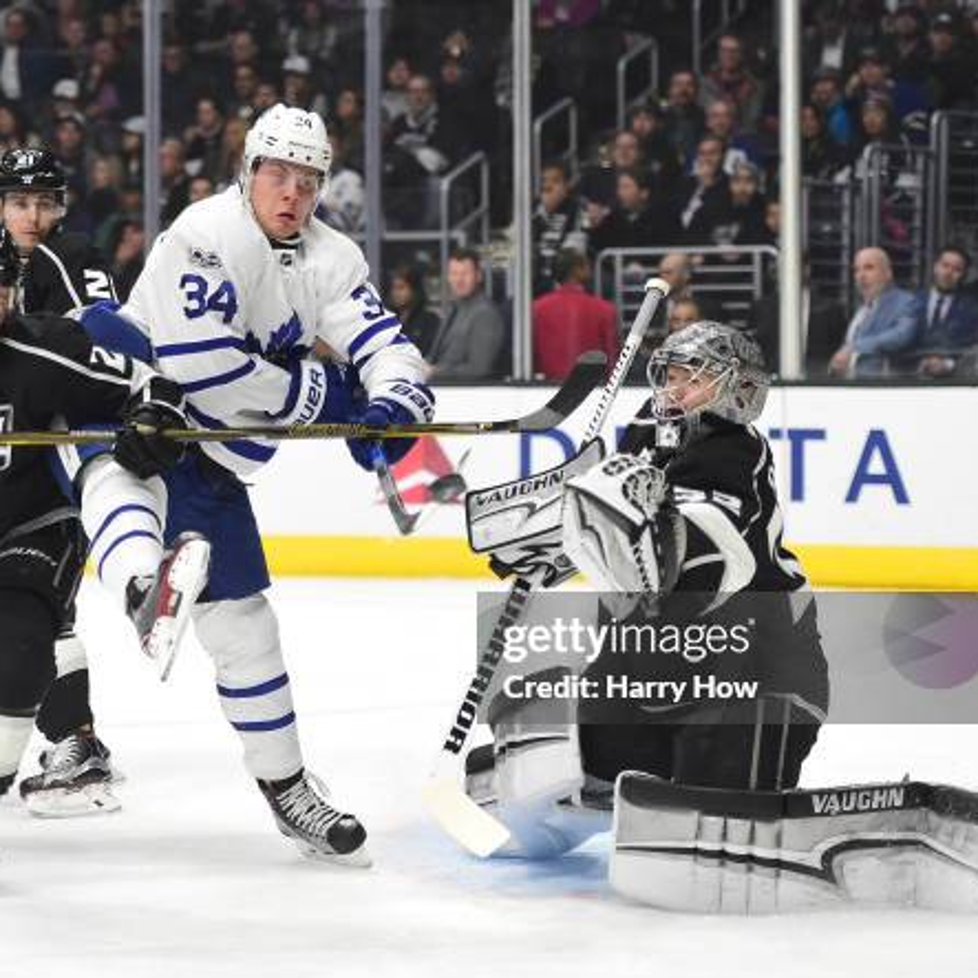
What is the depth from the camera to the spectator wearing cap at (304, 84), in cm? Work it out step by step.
Edge pixels: (303, 55), (303, 108)
Actual size across the line of sight ≈ 19.2 cm
Size in pixels = 108 − 55 = 53 px
Focal length ≈ 4200 px
Depth = focal length × actual size / size in pixels = 4200 × 19.2 / 53 = 1521.5 cm
